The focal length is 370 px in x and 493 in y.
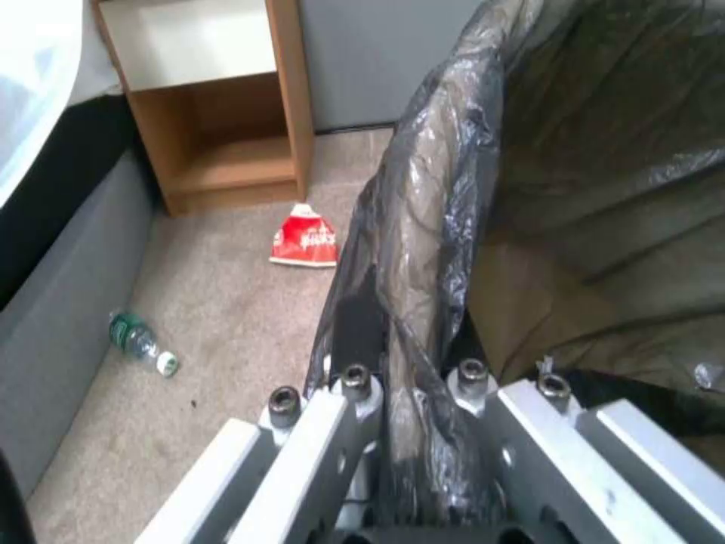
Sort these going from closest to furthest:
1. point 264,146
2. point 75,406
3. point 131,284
point 75,406 → point 131,284 → point 264,146

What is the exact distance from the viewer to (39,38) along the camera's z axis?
583mm

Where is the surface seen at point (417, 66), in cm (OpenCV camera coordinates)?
(17.9, -50.5, 119.6)

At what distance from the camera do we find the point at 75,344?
66.9cm

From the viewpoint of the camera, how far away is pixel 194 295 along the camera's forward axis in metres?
0.867

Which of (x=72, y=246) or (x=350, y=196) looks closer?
(x=72, y=246)

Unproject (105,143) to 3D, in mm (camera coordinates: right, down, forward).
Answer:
(-560, -217, 805)

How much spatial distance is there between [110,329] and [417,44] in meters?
1.013

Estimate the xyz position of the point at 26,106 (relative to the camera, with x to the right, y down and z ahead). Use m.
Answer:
(-0.508, -0.193, 0.559)

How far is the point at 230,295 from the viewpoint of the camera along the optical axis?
0.858 m

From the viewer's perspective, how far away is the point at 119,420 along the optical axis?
66.7 centimetres

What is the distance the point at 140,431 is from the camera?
0.655 meters

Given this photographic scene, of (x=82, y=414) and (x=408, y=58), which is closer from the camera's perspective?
(x=82, y=414)

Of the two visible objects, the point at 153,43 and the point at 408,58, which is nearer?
the point at 153,43

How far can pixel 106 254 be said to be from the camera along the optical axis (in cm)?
76.6

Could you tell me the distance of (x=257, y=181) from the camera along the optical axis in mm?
1042

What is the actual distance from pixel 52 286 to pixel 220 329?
0.291 metres

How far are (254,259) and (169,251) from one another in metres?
0.238

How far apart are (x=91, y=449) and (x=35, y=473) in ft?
0.236

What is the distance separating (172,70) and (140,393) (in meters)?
0.552

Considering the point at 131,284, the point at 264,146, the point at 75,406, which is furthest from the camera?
the point at 264,146

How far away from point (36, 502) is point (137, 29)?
71.2 centimetres

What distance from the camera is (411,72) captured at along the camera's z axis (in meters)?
1.205
